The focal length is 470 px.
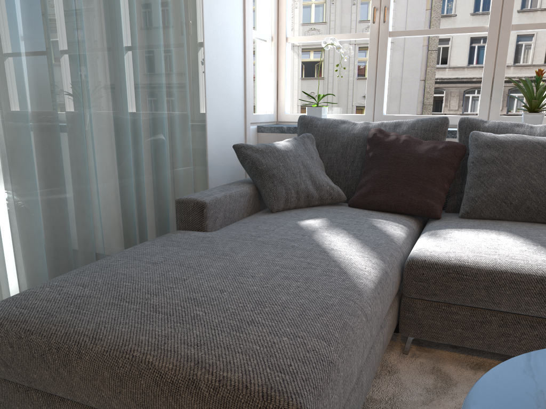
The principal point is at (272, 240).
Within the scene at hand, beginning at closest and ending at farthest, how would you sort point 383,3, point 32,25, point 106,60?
1. point 32,25
2. point 106,60
3. point 383,3

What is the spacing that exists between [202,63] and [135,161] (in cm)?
73

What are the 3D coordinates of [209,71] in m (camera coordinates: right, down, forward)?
(-0.34, -0.90, 2.50)

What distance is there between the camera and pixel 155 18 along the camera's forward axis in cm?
207

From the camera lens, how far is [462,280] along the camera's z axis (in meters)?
1.62

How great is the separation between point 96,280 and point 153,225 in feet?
2.84

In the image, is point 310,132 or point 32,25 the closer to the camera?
point 32,25

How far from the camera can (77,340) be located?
3.55ft

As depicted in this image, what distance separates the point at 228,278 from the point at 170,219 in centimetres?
105

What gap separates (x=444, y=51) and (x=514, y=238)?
58.6 metres

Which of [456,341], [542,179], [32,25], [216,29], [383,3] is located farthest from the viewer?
[383,3]

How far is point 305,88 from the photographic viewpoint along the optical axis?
61043 millimetres

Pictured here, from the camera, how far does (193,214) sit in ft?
6.44

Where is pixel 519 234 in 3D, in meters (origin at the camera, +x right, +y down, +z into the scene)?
(0.98, -0.02, 1.89)

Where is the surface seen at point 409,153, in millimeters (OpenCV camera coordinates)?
(667, -421, 2300)

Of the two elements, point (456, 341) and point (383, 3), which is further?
point (383, 3)

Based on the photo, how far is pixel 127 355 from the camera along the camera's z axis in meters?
1.02

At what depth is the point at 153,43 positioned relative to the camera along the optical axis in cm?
207

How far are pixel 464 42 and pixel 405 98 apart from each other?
829cm

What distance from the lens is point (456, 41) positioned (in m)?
52.4

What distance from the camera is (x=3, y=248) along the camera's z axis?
152 centimetres

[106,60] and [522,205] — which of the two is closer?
[106,60]

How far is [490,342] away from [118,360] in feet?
4.12
